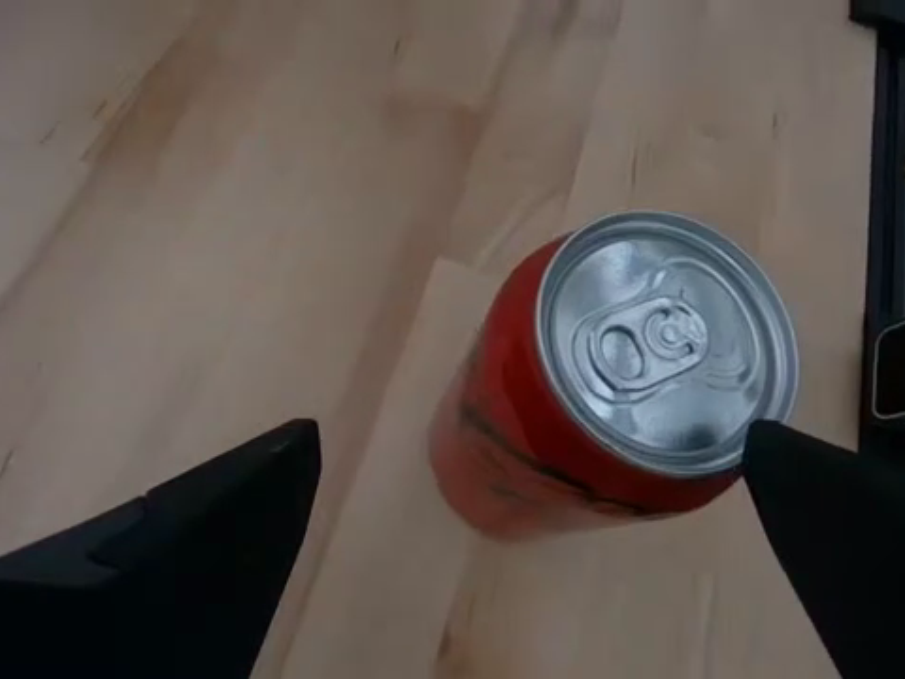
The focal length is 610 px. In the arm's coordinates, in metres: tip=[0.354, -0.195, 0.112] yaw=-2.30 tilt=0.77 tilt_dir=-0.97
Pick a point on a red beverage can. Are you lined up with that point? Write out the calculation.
Red beverage can: at (630, 378)
Spot straight below the gripper: (524, 461)
Offset right in the picture ≈ 0.017 m
Offset up in the picture ≈ 0.014 m
Picture right, in the arm's axes = (cos(yaw), sin(yaw)) = (cos(-2.30), sin(-2.30)) = (-0.666, -0.746)
Picture up, in the arm's axes = (-sin(yaw), cos(yaw)) = (0.746, -0.666)
Move = offset right * picture right + offset up * picture up = 0.017 * (-0.666, -0.746) + 0.014 * (0.746, -0.666) = (-0.001, -0.022) m
New position = tip + move = (0.354, -0.195) + (-0.001, -0.022) = (0.353, -0.217) m
Length of the move = sqrt((-0.001)^2 + (-0.022)^2) = 0.022 m
Lined up (within 0.02 m)? 0.022 >= 0.02, so no
